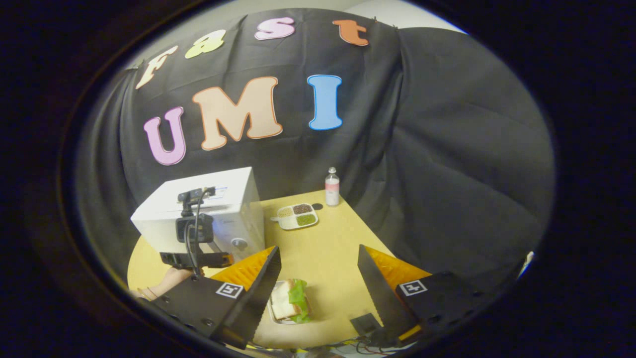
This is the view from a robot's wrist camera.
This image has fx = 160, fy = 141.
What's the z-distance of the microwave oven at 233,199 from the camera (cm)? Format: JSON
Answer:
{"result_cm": 35.5}
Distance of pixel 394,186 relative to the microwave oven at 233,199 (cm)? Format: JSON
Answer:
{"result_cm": 87.6}
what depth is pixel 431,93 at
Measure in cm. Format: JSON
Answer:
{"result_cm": 47.3}
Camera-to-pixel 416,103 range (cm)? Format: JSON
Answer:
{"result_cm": 57.4}
